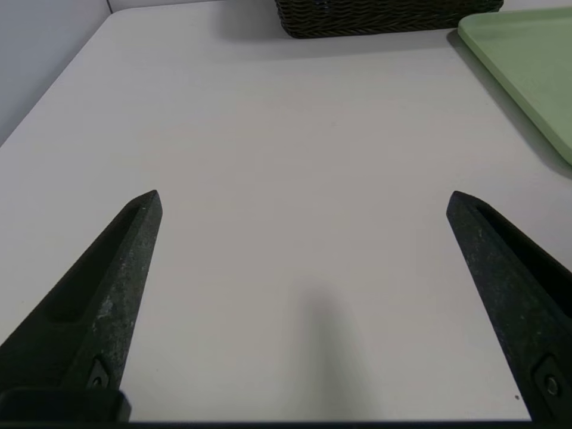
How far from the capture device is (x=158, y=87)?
1.227 feet

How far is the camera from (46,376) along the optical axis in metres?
0.061

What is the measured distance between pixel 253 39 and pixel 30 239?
1.053ft

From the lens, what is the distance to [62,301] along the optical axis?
75mm

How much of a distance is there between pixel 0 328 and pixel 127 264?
16.9 centimetres

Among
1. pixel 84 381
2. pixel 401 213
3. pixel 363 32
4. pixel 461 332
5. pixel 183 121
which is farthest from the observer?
pixel 363 32

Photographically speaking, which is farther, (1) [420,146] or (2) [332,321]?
(1) [420,146]

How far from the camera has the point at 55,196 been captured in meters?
0.270

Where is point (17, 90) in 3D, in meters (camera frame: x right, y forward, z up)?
(-0.261, 0.358, 0.121)

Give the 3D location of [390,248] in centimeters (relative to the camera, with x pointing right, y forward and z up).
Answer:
(6.0, 22.3, -1.9)

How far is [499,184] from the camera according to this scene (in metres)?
0.253

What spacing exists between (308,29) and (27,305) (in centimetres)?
37.0

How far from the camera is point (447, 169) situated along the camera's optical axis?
0.873 ft

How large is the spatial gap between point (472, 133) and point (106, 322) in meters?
0.292

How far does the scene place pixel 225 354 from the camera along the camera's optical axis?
18.5 centimetres

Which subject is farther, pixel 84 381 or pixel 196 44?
pixel 196 44

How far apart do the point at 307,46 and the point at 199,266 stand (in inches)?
11.64

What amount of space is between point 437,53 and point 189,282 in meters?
0.333

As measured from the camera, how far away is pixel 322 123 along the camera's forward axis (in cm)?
31.2

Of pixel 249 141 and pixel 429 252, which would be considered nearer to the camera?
pixel 429 252

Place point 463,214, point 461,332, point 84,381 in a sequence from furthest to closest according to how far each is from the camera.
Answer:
1. point 461,332
2. point 463,214
3. point 84,381

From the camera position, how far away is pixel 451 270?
211mm

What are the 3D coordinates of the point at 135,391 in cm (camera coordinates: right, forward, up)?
(-7.0, 17.4, -8.2)
